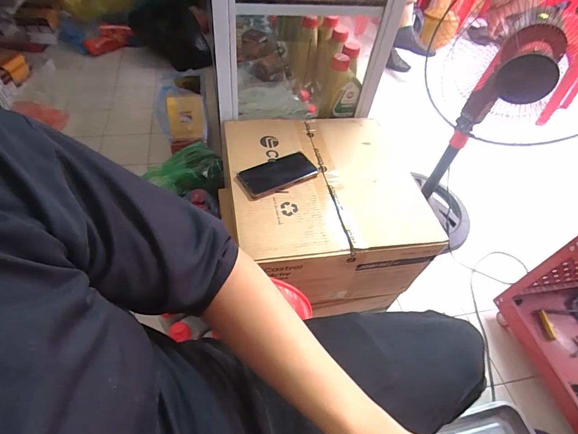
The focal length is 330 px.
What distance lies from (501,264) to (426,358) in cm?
104.1

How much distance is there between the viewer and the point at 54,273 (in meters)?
0.166

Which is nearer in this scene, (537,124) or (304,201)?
(304,201)

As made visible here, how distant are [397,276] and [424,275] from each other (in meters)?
0.464

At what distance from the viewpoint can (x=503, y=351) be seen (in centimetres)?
103.5

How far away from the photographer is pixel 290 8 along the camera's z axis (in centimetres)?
66.5

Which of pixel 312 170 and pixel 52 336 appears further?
pixel 312 170

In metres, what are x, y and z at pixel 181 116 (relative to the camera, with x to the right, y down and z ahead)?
(-0.416, -0.386, 1.241)

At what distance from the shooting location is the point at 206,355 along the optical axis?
40.5 centimetres

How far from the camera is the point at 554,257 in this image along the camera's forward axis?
0.851 metres

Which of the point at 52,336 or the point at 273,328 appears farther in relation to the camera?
the point at 273,328

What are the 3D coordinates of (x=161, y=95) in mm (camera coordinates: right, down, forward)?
(-498, -475, 1255)

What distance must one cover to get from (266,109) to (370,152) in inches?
12.51

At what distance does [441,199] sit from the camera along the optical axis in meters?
1.292

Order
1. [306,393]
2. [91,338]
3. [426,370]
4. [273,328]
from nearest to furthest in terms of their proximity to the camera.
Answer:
[91,338]
[306,393]
[273,328]
[426,370]

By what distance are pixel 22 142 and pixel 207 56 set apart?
1923mm

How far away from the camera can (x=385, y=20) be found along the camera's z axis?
2.396ft

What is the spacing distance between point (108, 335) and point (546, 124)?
2.528m

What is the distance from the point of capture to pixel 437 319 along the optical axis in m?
0.505

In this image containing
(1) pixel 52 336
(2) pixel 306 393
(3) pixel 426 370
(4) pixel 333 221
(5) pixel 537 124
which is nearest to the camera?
(1) pixel 52 336

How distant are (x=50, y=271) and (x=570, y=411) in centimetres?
121.3

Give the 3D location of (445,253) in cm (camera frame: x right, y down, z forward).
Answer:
(57.7, 13.4, 123.1)

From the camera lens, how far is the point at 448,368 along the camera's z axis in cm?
42.3
